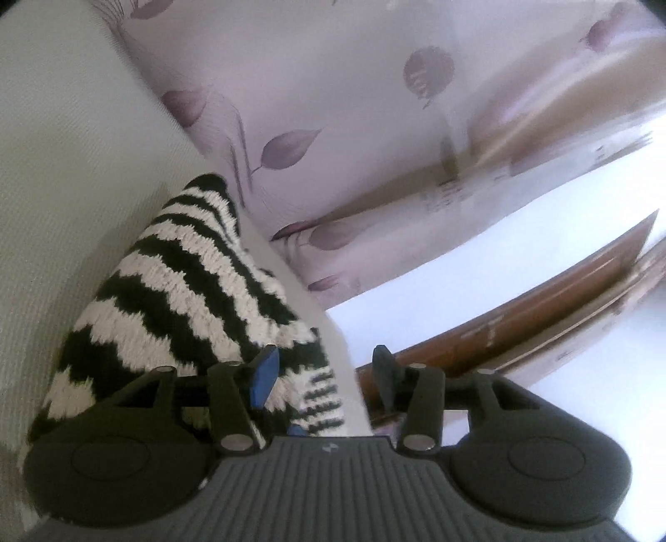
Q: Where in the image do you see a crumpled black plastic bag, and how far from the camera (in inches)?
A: Not in frame
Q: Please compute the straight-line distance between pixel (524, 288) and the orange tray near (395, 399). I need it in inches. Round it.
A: No orange tray in view
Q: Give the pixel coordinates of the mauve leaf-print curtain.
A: (333, 104)
